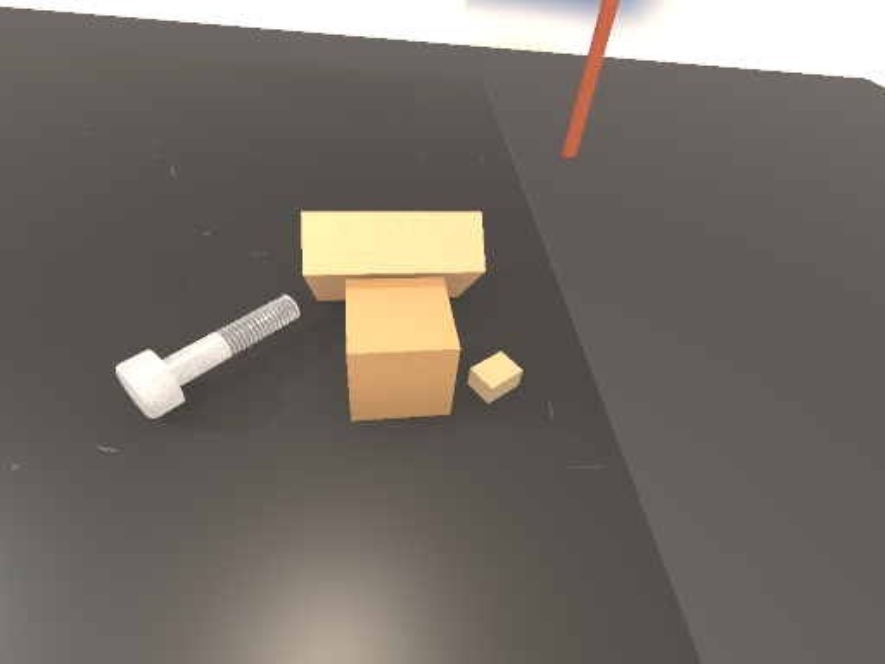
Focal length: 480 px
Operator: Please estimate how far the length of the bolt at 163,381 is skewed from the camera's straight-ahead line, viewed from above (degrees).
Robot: 35
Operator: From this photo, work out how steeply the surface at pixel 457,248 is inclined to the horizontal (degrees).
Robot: 41
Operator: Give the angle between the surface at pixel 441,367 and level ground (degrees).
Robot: 90
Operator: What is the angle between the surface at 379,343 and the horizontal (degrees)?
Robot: 1
